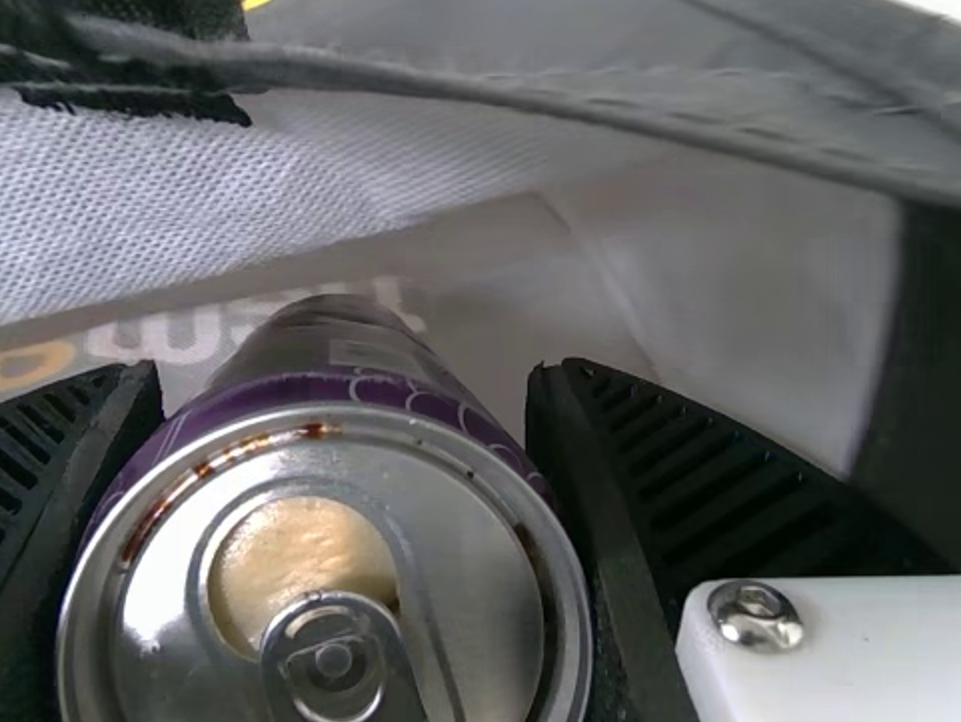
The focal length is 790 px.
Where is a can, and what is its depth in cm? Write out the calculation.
Pixel: (322, 615)
Edges: (80, 554), (574, 554)
Size in pixels = 574 - 80 = 494 px
Real size ≈ 5.0 cm
Distance from the camera = focal length · real size / size in pixels = 790 · 5.0 / 494 = 8.0 cm
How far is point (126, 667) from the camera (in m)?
0.079
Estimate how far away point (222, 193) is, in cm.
10.8
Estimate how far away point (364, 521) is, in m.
0.079
